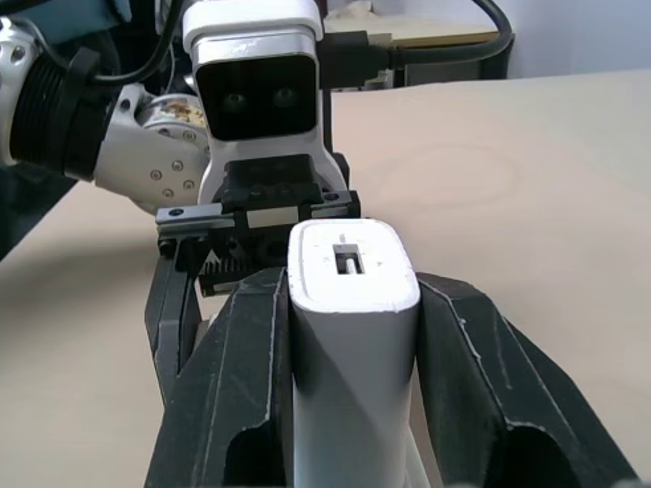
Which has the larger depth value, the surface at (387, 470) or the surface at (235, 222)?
The surface at (235, 222).
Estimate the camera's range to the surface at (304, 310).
8.5 cm.
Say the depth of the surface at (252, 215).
17.4 cm.
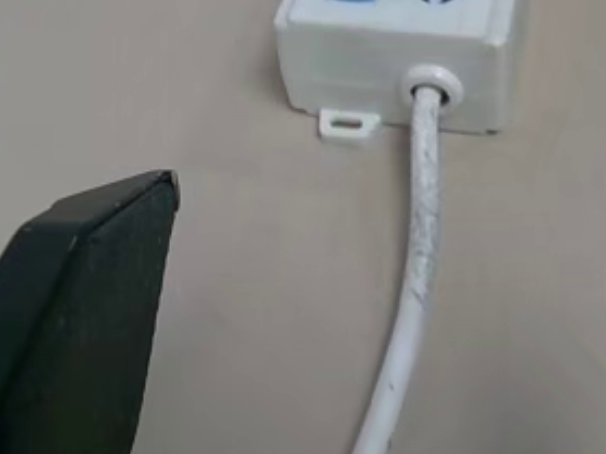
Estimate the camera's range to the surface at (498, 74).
19.0 cm.
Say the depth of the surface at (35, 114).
23.8 cm.
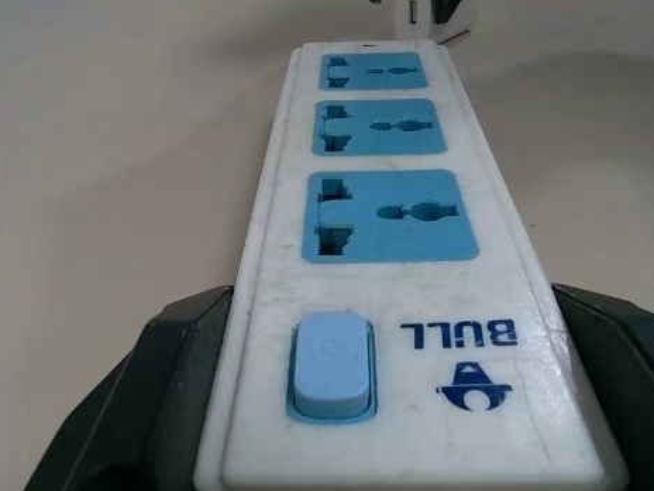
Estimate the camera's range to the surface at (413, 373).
7.7 cm.
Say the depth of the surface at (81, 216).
17.1 cm.
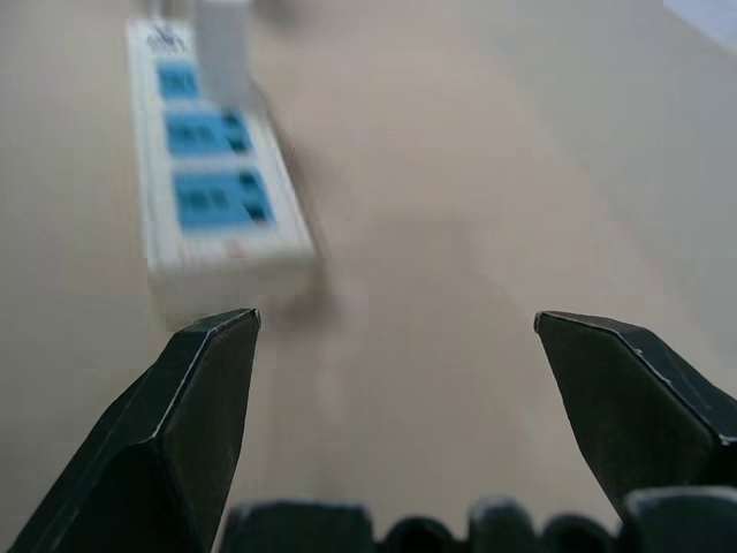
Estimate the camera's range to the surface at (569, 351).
9.1 cm.
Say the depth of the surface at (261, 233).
17.8 cm.
